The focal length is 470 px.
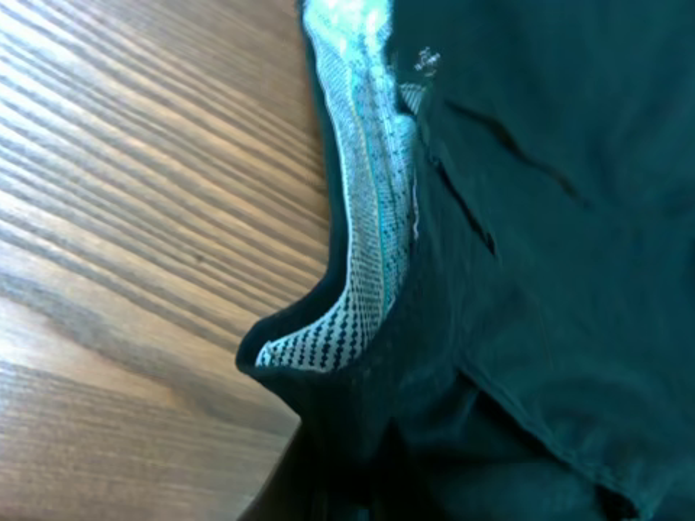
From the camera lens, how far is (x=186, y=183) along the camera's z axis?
0.22 meters

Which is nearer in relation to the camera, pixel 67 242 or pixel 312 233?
pixel 67 242

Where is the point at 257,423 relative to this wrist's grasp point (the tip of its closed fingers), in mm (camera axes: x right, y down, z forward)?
(-47, 50, 147)

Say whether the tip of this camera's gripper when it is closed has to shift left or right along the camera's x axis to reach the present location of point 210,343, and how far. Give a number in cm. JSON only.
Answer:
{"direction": "left", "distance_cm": 6.7}

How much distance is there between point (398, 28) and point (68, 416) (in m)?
0.24

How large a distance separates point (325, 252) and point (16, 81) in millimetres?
152

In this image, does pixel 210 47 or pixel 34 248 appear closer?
pixel 34 248

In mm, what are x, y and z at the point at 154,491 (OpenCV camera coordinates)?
(-93, 111, 225)

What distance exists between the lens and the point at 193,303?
0.22 m

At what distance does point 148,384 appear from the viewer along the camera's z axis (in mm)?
219

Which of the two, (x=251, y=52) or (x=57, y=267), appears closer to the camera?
(x=57, y=267)

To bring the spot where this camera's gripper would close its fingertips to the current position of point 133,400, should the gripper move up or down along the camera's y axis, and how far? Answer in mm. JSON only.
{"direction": "down", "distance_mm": 31}

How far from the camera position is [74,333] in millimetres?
205

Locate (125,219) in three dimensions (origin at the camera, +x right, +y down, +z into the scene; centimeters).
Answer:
(-9.9, -1.8, 21.0)

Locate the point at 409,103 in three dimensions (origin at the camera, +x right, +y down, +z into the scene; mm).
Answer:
(31, -80, 239)

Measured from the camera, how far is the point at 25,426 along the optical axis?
201mm

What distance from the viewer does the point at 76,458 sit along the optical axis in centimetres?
21.0

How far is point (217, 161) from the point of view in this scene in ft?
0.73

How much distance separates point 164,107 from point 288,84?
0.06 meters

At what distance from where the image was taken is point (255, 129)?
0.751 feet

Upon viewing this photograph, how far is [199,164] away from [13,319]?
0.333 ft

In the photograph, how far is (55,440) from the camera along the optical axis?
20.6cm

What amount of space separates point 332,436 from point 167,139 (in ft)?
0.59

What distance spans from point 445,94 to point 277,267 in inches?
4.91

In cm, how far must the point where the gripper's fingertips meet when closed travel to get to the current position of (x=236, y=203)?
15.7
